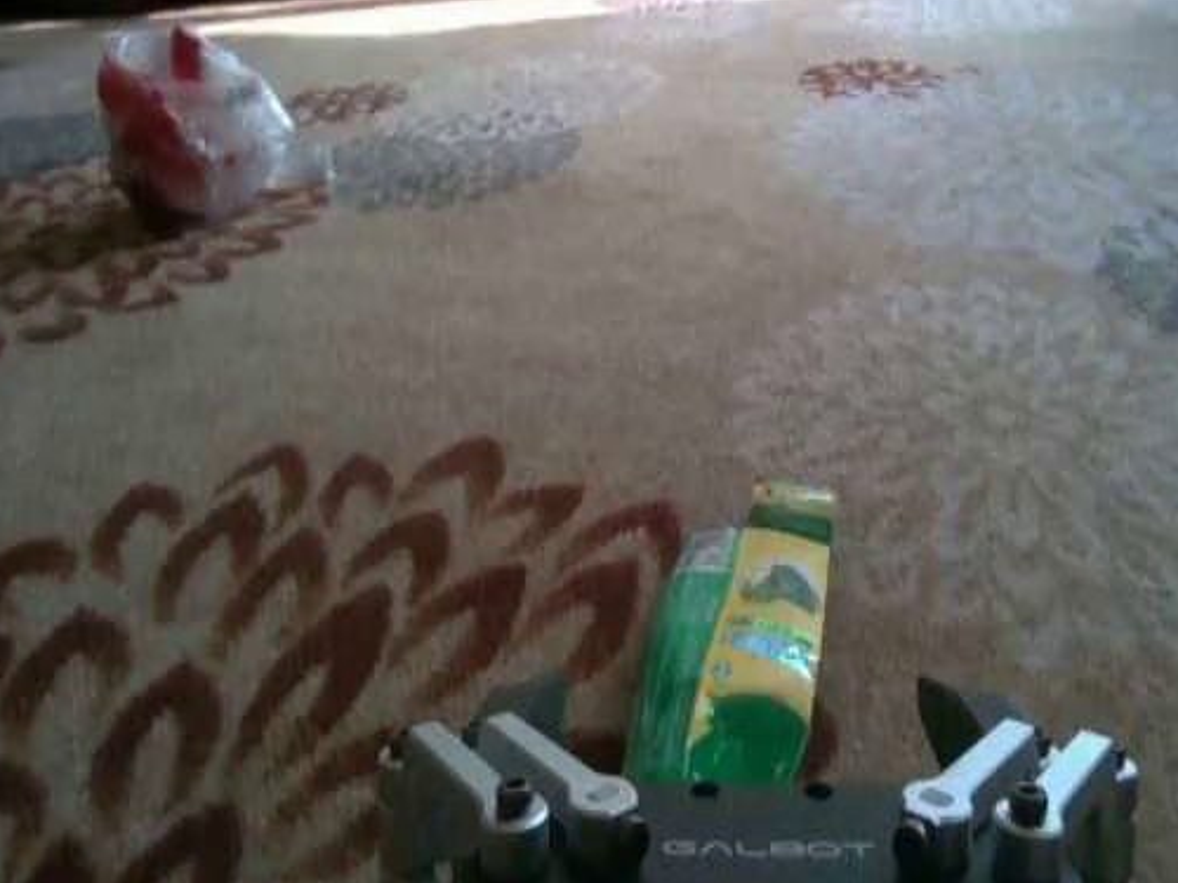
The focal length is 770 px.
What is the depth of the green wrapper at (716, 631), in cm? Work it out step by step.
Physical size ≈ 6.8 cm
Opposite edges: (654, 623), (822, 647)
Size in pixels = √((822 - 654)² + (647 - 623)²) = 170 px
Distance = focal length × physical size / size in pixels = 770 × 6.8 / 170 = 30.8 cm
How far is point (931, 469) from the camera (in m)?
0.417
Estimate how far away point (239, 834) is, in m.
0.278
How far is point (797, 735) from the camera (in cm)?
26.8
